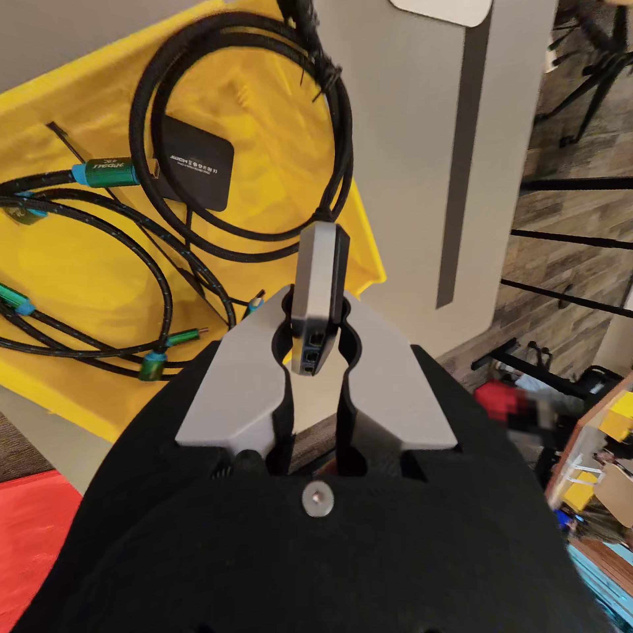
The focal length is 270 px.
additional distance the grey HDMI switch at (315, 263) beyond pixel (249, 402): 2.3 centimetres
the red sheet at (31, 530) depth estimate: 80.2 centimetres
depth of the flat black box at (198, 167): 22.4 centimetres
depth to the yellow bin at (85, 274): 23.1 centimetres
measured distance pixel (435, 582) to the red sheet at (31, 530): 131.2 centimetres
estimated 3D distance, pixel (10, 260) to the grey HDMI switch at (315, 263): 26.2 centimetres
